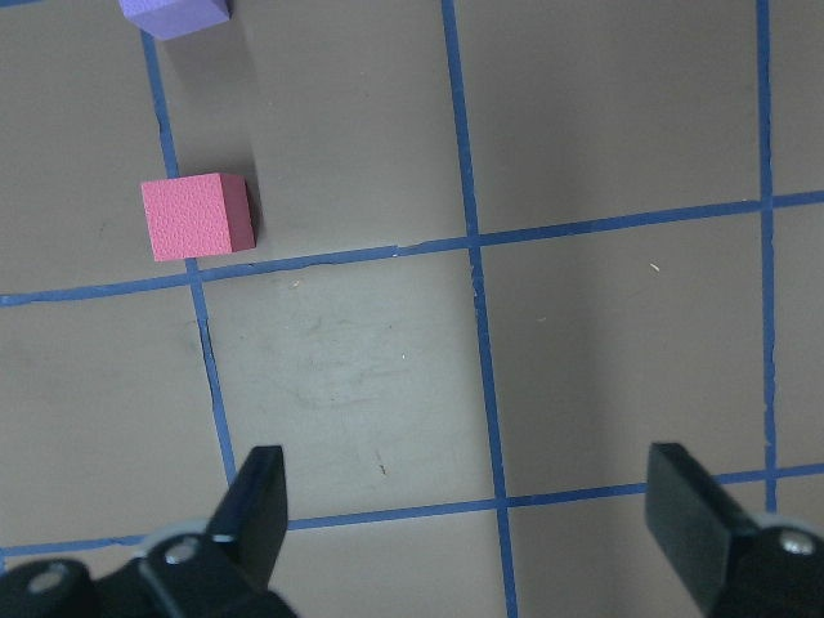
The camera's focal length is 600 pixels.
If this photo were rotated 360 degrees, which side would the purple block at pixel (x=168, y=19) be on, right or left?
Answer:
Left.
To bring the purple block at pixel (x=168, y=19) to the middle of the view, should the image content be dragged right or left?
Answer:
Right.
